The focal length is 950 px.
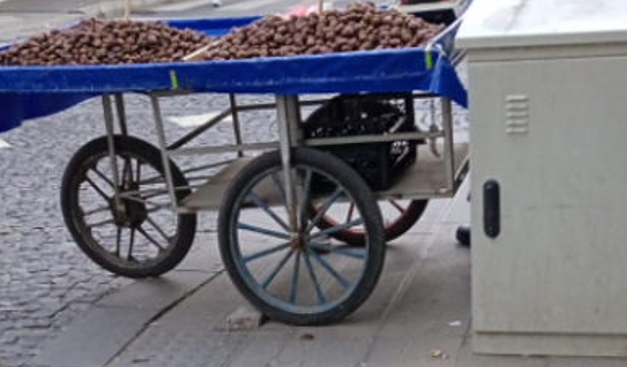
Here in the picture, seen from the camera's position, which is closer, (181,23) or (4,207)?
(181,23)

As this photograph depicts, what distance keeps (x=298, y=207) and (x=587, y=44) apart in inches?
57.4

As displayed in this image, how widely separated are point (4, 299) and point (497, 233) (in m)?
2.66

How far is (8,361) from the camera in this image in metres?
4.22

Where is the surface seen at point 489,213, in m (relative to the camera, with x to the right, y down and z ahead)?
(0.65, 0.11, 3.49)

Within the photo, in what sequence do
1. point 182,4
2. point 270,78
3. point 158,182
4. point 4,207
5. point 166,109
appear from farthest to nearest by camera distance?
point 182,4 > point 166,109 > point 4,207 > point 158,182 > point 270,78

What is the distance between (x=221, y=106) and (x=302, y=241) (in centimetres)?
483

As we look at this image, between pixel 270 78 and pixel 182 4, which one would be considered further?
pixel 182 4

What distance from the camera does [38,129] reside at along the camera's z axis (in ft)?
27.1

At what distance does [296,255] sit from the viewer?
4.19 m

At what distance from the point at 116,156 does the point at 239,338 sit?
115 centimetres

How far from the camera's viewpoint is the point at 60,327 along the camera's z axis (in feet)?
14.8

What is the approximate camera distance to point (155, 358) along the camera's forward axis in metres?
4.09

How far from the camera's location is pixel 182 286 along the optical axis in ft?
16.0

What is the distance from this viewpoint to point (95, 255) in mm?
4892

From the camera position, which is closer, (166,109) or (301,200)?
(301,200)

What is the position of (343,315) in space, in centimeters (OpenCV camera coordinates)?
(13, 57, 410)

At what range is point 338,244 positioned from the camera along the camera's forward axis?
201 inches

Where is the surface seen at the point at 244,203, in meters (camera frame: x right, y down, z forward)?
(-0.30, 0.09, 4.17)

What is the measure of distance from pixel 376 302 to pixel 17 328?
168cm

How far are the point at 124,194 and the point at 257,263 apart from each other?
78 cm

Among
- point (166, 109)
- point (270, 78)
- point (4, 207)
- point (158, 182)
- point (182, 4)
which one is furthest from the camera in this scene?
point (182, 4)

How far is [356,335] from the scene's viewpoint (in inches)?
160
